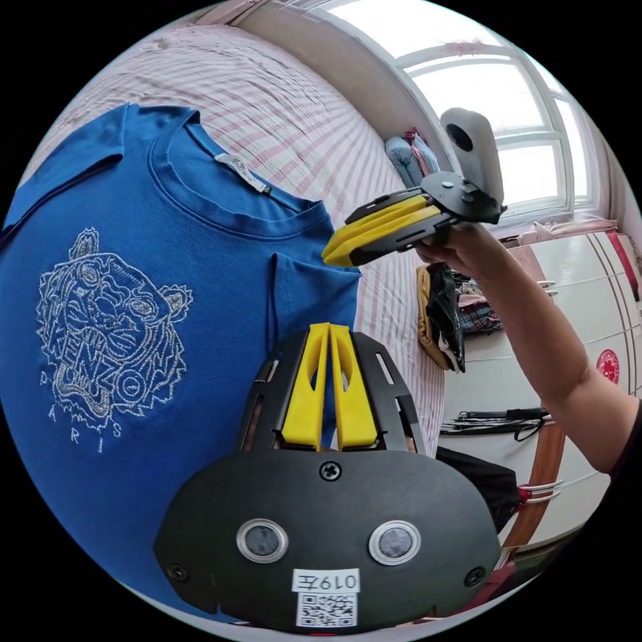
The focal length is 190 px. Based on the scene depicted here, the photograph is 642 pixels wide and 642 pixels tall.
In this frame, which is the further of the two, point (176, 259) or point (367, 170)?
point (367, 170)

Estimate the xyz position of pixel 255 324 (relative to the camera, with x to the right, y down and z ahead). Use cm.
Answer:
(-7.0, -0.2, 18.5)

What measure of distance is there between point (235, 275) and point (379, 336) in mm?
297

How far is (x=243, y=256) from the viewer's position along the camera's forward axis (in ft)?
0.595

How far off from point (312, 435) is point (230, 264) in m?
0.174

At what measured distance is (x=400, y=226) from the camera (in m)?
0.124

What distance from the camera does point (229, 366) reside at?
0.159 m

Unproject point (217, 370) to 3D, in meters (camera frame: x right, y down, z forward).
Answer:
(-0.094, 0.040, 0.150)

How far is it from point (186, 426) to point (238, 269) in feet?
0.510

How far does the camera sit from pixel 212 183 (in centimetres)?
15.3

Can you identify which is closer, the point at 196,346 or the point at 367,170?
the point at 196,346

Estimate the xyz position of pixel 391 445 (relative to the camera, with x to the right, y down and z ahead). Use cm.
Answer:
(2.4, 4.3, 5.7)

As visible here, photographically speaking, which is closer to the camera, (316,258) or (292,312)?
(292,312)

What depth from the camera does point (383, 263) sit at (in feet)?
1.458

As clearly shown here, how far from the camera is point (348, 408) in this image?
0.232 feet

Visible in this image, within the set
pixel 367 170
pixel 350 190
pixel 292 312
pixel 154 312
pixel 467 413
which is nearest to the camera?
pixel 154 312

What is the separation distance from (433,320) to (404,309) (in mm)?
103

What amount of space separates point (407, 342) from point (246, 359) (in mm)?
447

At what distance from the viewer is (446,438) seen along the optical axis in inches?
44.65

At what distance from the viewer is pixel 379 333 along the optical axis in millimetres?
379

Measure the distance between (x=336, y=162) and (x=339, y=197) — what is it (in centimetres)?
13.4

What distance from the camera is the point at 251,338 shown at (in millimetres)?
180

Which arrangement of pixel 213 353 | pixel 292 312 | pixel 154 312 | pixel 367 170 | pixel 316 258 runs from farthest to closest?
pixel 367 170
pixel 316 258
pixel 292 312
pixel 213 353
pixel 154 312
